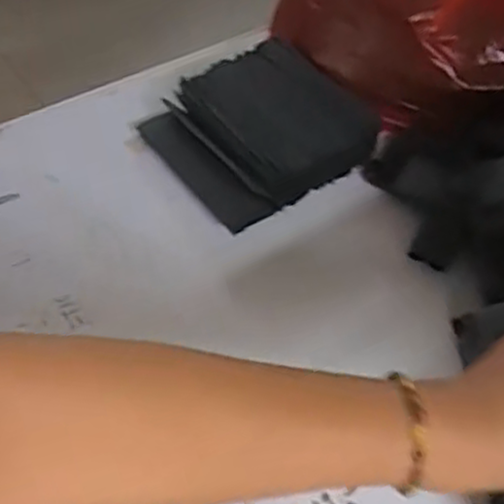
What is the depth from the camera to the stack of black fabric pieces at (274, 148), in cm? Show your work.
Opposite edges: (203, 205), (335, 82)
Real size across the view ~ 16.5 cm
Size in the image = sqrt((335 - 203)**2 + (205 - 82)**2) = 180 px
Focal length ~ 730 px
Distance from the camera = focal length * real size / size in the image = 730 * 16.5 / 180 = 66.9 cm
